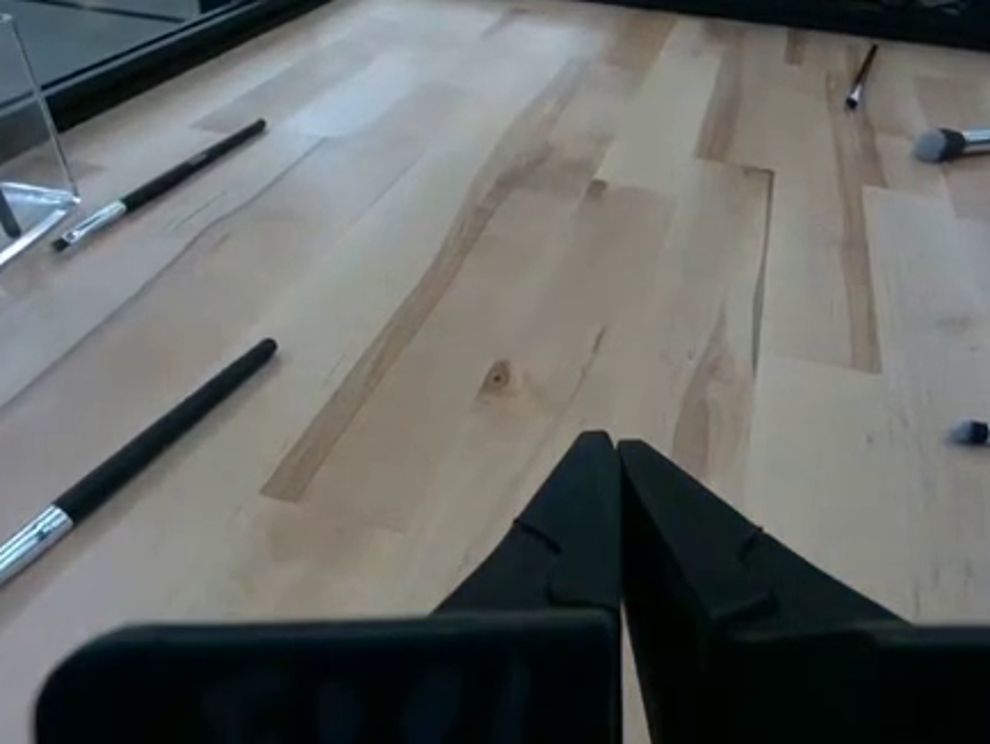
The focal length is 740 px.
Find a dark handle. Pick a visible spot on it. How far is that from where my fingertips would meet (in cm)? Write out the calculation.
Where the fingertips would meet: pixel (624, 469), depth ~ 11.0 cm
Dark handle: pixel (80, 500), depth ~ 19.5 cm
Ahead = object depth - fingertip depth = 19.5 - 11.0 = 8.5 cm
Right of the fingertips ~ -13.7 cm
Down from the fingertips ~ 2.4 cm
Distance = sqrt(ahead**2 + right**2 + down**2) = sqrt(8.5**2 + (-13.7)**2 + 2.4**2) = 16.3 cm
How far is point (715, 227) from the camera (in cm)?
33.5
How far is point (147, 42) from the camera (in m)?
0.452
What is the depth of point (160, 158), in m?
0.361
